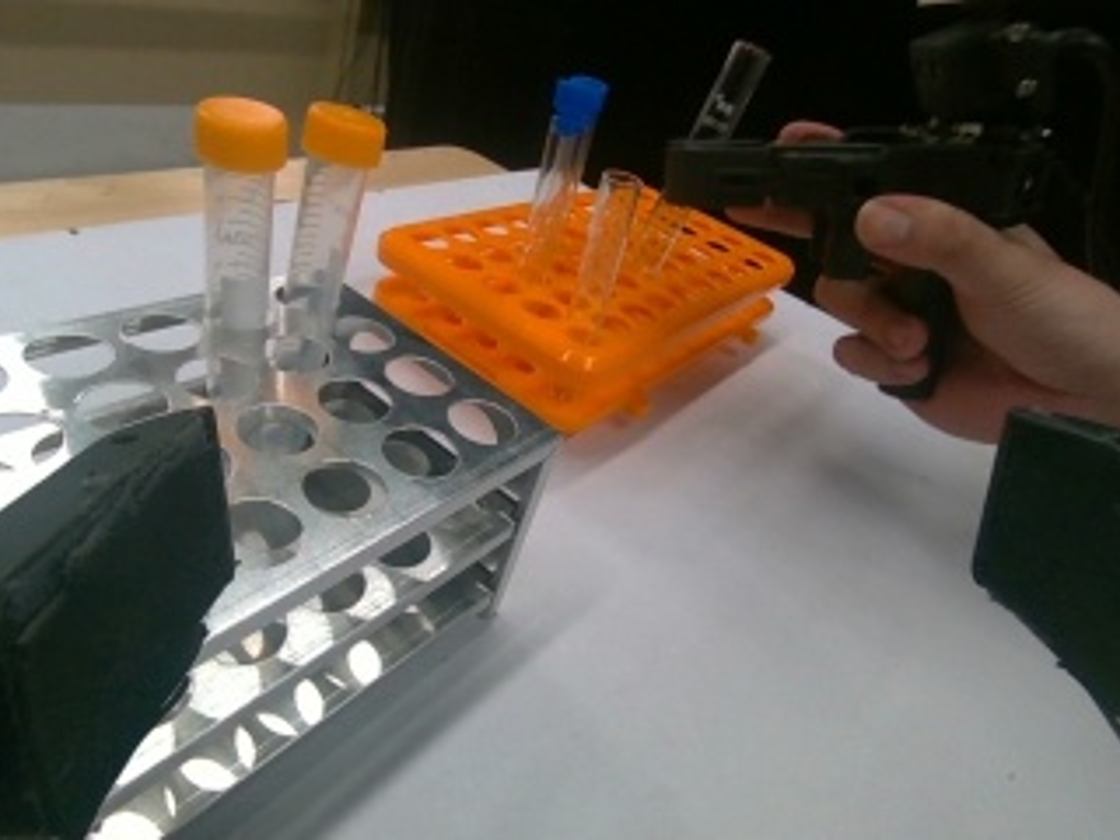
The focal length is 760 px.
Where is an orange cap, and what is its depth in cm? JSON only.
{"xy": [239, 124], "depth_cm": 17.1}
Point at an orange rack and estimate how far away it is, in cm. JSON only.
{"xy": [579, 372], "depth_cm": 29.9}
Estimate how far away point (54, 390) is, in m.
0.166
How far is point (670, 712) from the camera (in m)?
0.234
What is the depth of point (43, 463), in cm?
14.8
